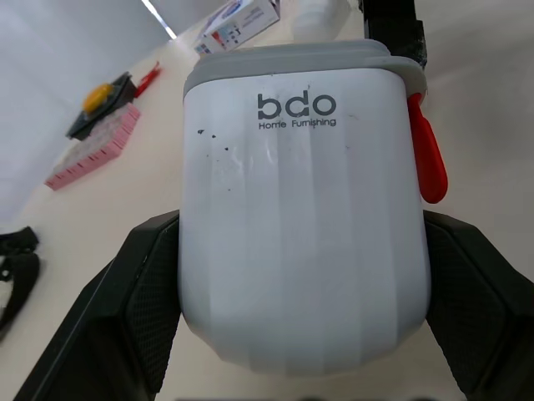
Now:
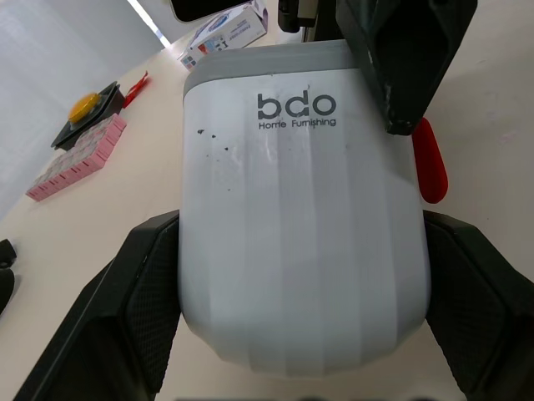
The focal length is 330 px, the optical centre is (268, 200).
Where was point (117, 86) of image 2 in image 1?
[129, 76]
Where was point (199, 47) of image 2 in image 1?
[213, 34]
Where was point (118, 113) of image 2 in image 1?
[131, 102]
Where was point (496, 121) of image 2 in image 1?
[517, 97]
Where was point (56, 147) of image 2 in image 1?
[71, 137]
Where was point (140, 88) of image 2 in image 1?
[152, 78]
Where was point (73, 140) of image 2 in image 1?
[87, 130]
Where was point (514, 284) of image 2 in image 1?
on the gripper
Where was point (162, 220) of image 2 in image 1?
on the gripper
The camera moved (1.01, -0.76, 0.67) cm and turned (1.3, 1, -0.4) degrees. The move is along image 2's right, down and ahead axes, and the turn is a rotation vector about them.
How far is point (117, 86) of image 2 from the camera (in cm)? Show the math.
Same point in image 1: (129, 76)
Lens distortion: small
Without the rotation = (129, 76) rotated by (-1.3, -1, 0.4) degrees = (124, 83)
Disparity in x = 124 - 117 = 7 px, too small to triangulate
Estimated depth ≈ 56.5 cm
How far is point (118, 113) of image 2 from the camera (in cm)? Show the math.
Same point in image 1: (131, 102)
Lens distortion: small
Without the rotation = (131, 102) rotated by (-1.3, -1, 0.4) degrees = (126, 108)
Disparity in x = 126 - 118 = 8 px, too small to triangulate
Estimated depth ≈ 55.3 cm
